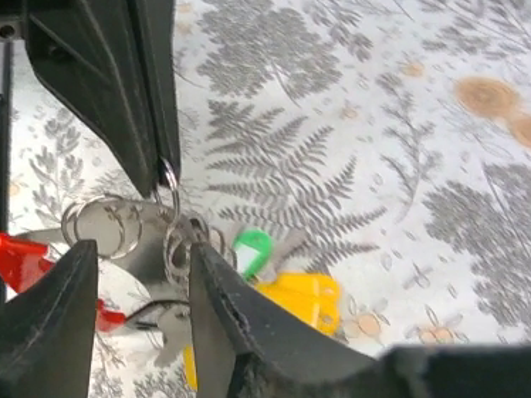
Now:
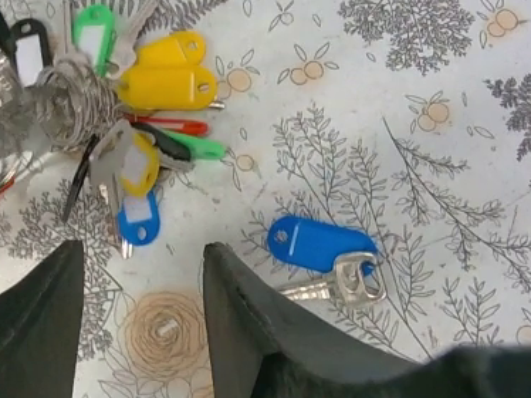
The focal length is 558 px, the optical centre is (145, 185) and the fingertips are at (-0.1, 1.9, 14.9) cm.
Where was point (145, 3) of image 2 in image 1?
[294, 233]
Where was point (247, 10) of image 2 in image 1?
[387, 264]
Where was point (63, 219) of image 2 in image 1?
out of view
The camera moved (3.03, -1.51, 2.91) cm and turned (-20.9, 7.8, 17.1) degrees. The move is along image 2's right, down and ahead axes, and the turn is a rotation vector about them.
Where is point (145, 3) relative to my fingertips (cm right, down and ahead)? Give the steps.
In image 1: (294, 233)
Lens distortion: small
With the camera's turn undone = (294, 233) rotated by (20.9, -7.8, -17.1) degrees = (197, -7)
Shift in x = 197 − 145 = 52 px
Pixels from centre = 197 − 145 = 52 px
Depth = (focal length × move right − pixels from centre × move ahead) / shift = (558 × 3.03 − 52 × 2.91) / 52 = (1690.74 − 151.32) / 52 = 1539.42 / 52 = 29.6 cm
Right of the camera = (x − centre x) × depth / focal length = (145 − 145) × 29.6 / 558 = 0.0 cm
Down from the camera = (y − centre y) × depth / focal length = (3 − 185) × 29.6 / 558 = -9.7 cm
Offset = (right, down, depth) − fingertips = (0.0, -9.7, 29.6) − (-0.1, 1.9, 14.9) = (0.1, -11.6, 14.7) cm
Between the fingers? no
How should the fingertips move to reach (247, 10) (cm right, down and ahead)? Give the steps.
In image 1: (387, 264)
Lens distortion: small
With the camera's turn undone = (387, 264) rotated by (20.9, -7.8, -17.1) degrees = (291, -2)
Shift in x = 291 − 247 = 44 px
Pixels from centre = 291 − 145 = 146 px
Depth = (focal length × move right − pixels from centre × move ahead) / shift = (558 × 3.03 − 146 × 2.91) / 44 = (1690.74 − 424.86) / 44 = 1265.88 / 44 = 28.8 cm
Right of the camera = (x − centre x) × depth / focal length = (247 − 145) × 28.8 / 558 = 5.3 cm
Down from the camera = (y − centre y) × depth / focal length = (10 − 185) × 28.8 / 558 = -9.0 cm
Offset = (right, down, depth) − fingertips = (5.3, -9.0, 28.8) − (-0.1, 1.9, 14.9) = (5.4, -10.9, 13.9) cm
Between the fingers? no
